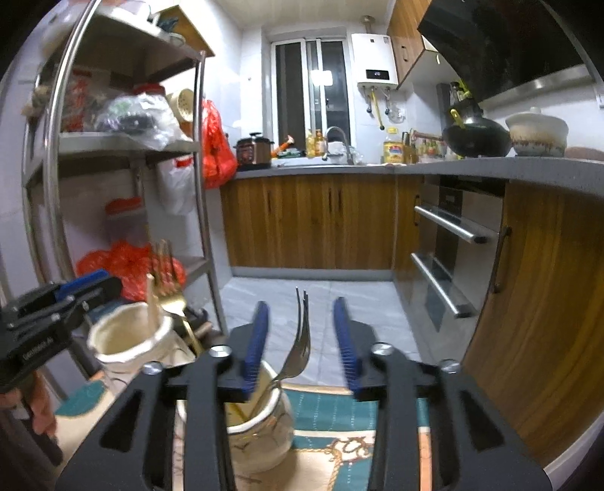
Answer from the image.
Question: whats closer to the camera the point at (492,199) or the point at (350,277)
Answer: The point at (492,199).

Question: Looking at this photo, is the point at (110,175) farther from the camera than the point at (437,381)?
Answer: Yes.

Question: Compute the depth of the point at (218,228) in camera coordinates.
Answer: ~1588 millimetres.

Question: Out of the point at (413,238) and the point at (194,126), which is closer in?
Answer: The point at (194,126).

